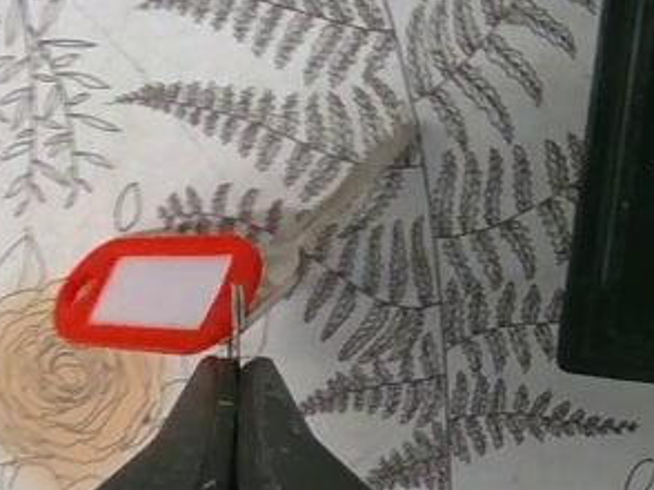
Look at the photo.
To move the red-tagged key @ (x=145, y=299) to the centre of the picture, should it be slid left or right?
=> Right
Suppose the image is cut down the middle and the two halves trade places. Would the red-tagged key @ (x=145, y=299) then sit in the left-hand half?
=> No
